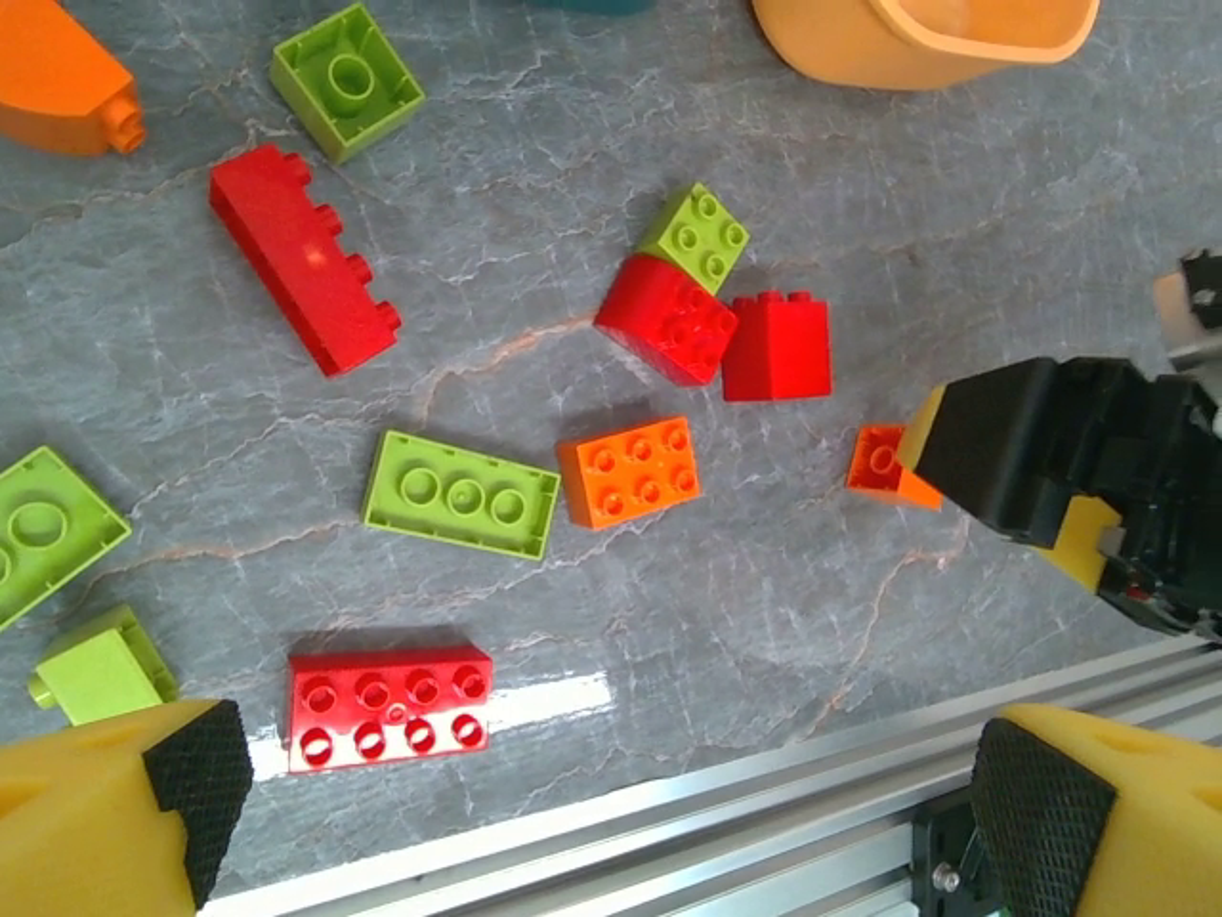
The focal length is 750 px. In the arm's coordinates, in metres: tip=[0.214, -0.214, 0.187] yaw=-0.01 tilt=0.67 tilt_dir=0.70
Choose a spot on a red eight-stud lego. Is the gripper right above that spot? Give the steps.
Red eight-stud lego: pixel (392, 703)
Spot straight below the gripper: (339, 554)
Offset right in the picture ~ 0.011 m
Offset up in the picture ~ -0.047 m
Picture right, in the arm's axes = (cos(yaw), sin(yaw)) = (cos(-0.01), sin(-0.01)) = (1.000, -0.010)
Picture up, in the arm's axes = (-sin(yaw), cos(yaw)) = (0.010, 1.000)
Move = offset right * picture right + offset up * picture up = 0.011 * (1.000, -0.010) + (-0.047) * (0.010, 1.000) = (0.011, -0.047) m
New position = tip + move = (0.214, -0.214) + (0.011, -0.047) = (0.225, -0.261) m
Length of the move = sqrt(0.011**2 + (-0.047)**2) = 0.048 m
Lined up (within 0.02 m)? 0.048 >= 0.02, so no
